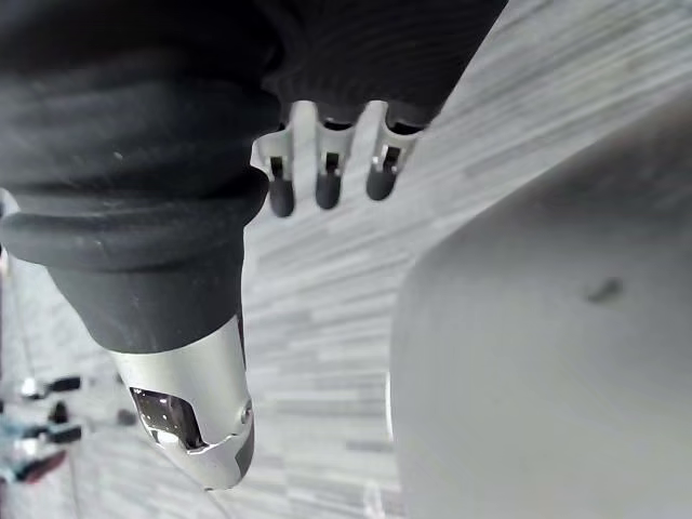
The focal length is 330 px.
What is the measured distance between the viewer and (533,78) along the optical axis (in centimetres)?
56.4

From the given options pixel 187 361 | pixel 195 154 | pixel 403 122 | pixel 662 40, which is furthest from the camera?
pixel 662 40

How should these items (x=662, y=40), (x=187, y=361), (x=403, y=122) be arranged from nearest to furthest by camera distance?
1. (x=187, y=361)
2. (x=403, y=122)
3. (x=662, y=40)

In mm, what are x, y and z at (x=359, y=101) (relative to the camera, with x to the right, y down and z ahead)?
(6, -42, 80)

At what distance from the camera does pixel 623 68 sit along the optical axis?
19.14 inches

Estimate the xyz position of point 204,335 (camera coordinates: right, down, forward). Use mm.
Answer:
(-27, 13, 67)

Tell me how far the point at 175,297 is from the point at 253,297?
0.991 m

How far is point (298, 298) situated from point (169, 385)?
0.835 meters

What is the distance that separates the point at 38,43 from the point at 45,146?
0.46 inches

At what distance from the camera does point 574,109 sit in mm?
524

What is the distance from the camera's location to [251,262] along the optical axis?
1.039 m

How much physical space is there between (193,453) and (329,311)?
718mm

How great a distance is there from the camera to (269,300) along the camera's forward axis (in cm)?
97.1

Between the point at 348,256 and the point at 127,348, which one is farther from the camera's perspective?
the point at 348,256

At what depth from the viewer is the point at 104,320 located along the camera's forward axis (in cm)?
6.0

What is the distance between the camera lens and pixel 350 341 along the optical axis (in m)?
0.784

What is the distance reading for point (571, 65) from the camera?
53.0cm

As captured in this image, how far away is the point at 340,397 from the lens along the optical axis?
79.8 centimetres

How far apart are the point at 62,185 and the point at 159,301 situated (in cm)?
2.3

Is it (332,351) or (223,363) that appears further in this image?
(332,351)

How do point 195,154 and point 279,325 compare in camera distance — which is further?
point 279,325

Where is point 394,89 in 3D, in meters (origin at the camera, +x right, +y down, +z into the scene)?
(0.013, -0.042, 0.075)

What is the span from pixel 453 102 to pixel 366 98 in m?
0.682
